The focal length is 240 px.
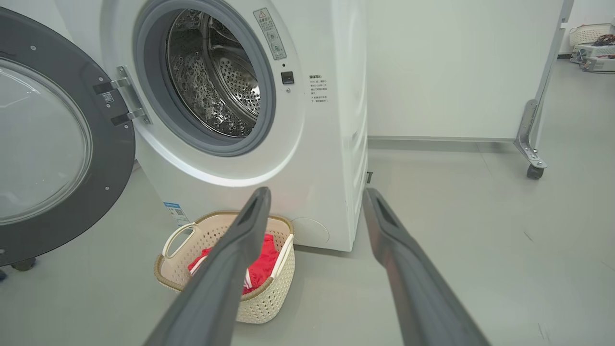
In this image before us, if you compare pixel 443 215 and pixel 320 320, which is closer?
pixel 320 320

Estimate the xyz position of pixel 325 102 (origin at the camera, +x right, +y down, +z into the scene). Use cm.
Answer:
(3.2, -15.6, 40.9)

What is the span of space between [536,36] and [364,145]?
0.596 m

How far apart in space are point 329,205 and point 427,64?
66.1 cm

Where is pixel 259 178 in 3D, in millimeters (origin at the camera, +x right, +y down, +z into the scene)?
(-113, -32, 558)

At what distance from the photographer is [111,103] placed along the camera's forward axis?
1.671ft

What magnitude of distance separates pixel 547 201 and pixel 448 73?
518 mm

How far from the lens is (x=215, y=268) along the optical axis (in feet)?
0.216

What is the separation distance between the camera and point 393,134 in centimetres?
101.3

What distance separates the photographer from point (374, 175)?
951 millimetres

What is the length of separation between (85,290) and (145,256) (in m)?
0.176

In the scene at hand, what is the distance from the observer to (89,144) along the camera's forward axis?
1.576ft

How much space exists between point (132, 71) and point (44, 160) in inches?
9.69

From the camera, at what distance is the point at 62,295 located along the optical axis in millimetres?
659

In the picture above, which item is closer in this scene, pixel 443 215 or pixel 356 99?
pixel 356 99

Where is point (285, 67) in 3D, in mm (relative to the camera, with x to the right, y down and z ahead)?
(-39, -219, 410)

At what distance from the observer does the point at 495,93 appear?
800mm

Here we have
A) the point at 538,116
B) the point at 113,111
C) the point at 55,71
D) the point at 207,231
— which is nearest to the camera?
the point at 55,71

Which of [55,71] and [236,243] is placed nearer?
[236,243]

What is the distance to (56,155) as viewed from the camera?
0.437m

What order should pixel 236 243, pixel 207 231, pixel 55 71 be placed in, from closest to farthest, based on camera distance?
pixel 236 243
pixel 55 71
pixel 207 231

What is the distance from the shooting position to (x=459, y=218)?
69.5cm

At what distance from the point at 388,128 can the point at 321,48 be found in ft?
2.340
